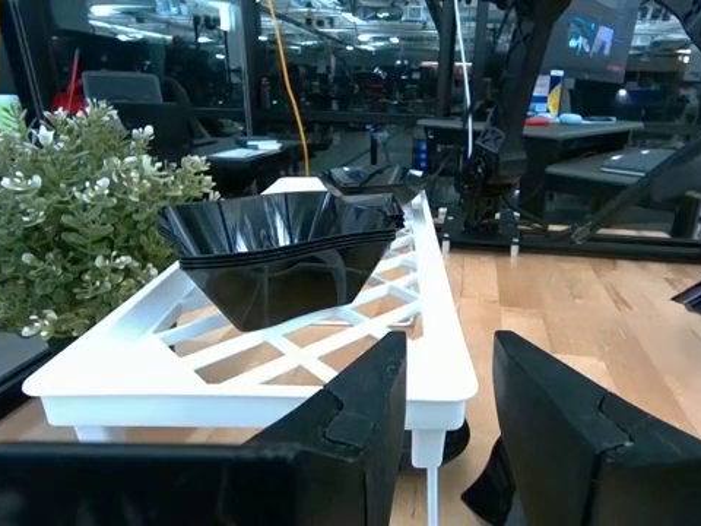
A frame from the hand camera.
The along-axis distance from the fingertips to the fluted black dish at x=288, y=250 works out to 7cm.
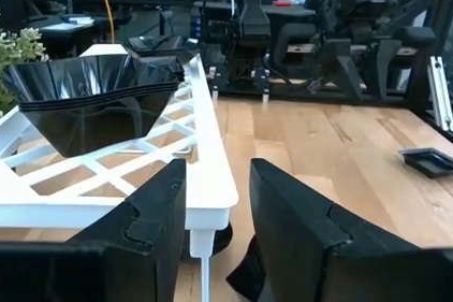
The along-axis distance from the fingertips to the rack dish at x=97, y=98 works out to 7cm.
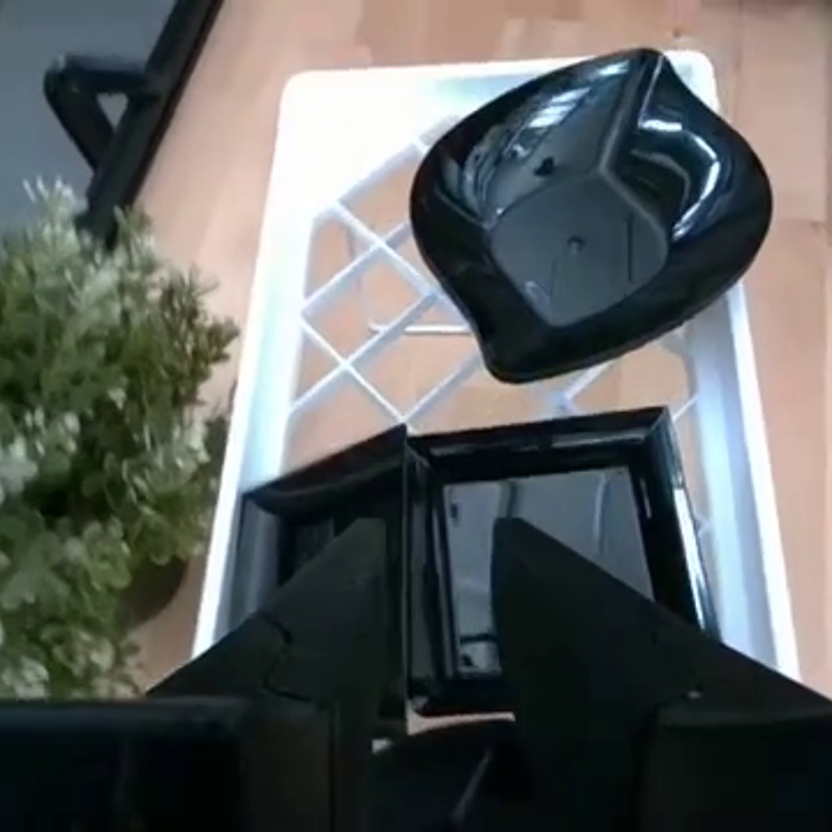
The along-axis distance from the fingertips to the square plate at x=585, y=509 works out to 6cm.
